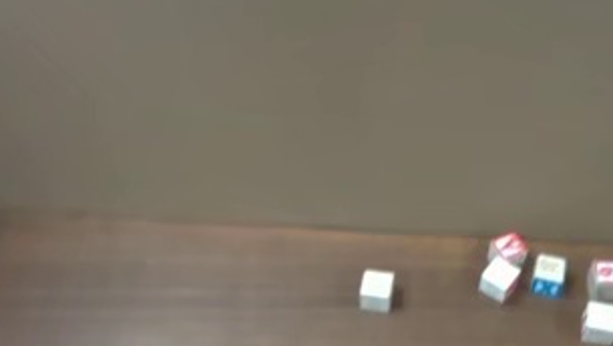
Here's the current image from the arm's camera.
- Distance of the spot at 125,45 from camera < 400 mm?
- no
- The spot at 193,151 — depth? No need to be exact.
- 701 mm.
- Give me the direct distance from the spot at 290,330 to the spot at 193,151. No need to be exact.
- It comes to 209 mm.
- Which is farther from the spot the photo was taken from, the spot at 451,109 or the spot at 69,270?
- The spot at 69,270 sits farther back.
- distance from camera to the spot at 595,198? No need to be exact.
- I'd estimate 652 mm.
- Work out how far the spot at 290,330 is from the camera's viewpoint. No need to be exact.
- The depth is 669 mm.
